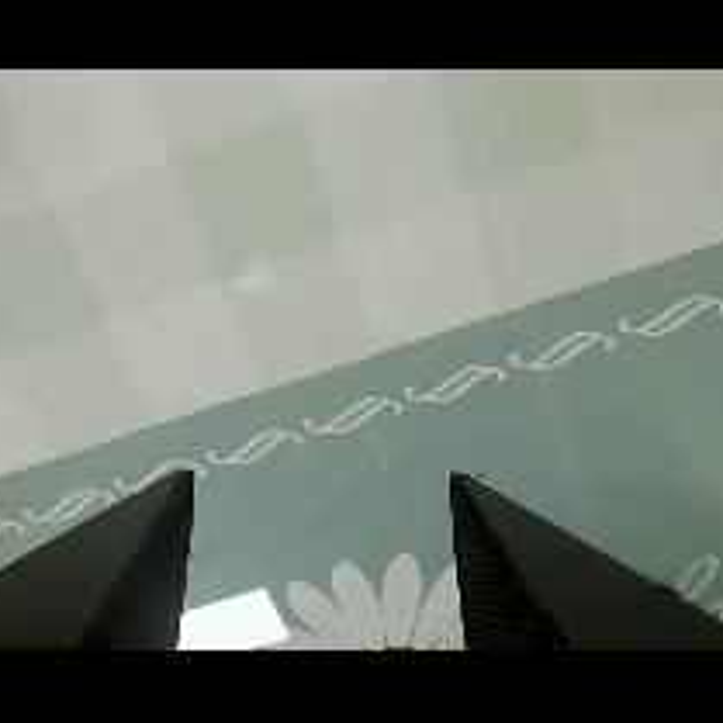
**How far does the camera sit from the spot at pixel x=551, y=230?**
25.1 centimetres

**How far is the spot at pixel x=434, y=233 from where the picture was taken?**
25.1 centimetres

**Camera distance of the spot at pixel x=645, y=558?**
29.4 centimetres

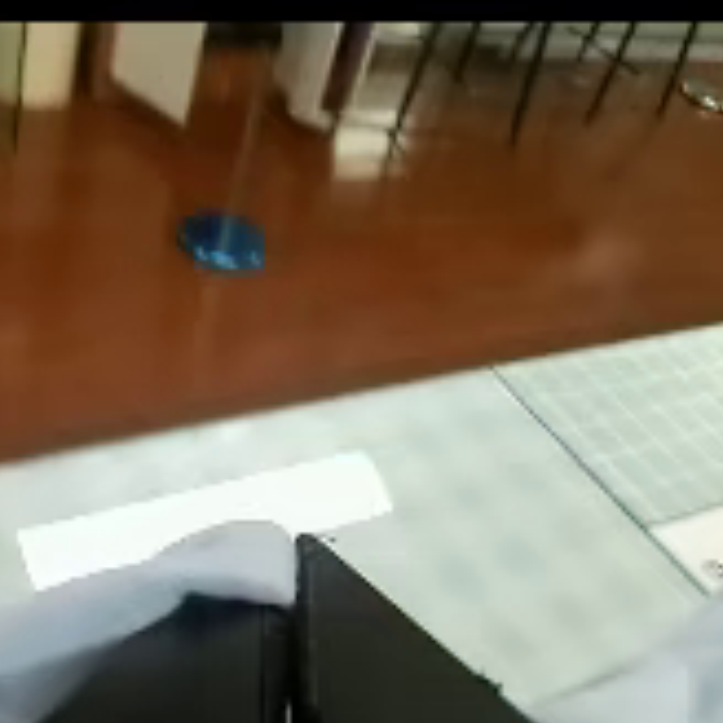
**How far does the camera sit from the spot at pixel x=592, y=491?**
112.6 centimetres

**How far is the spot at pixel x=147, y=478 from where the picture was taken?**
94.0 centimetres

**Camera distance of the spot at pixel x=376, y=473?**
104.0 centimetres

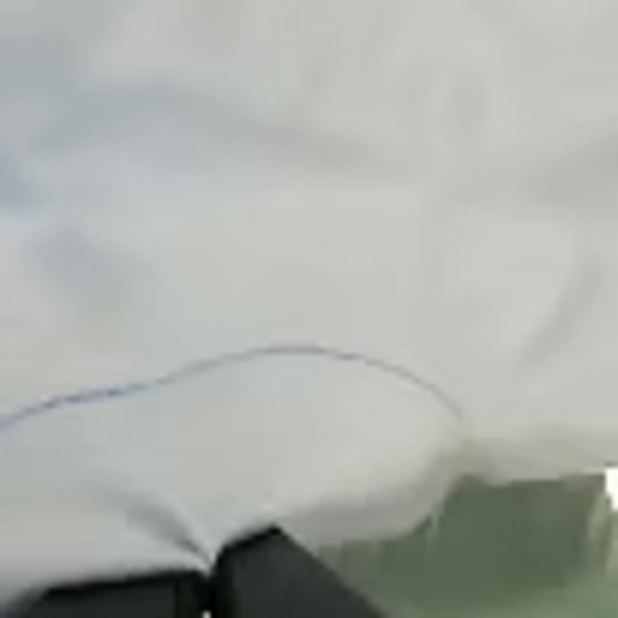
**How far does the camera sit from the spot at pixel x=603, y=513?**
50.3 centimetres

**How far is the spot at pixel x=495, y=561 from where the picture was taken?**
45.9 centimetres

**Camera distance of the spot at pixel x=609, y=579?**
51.4 centimetres

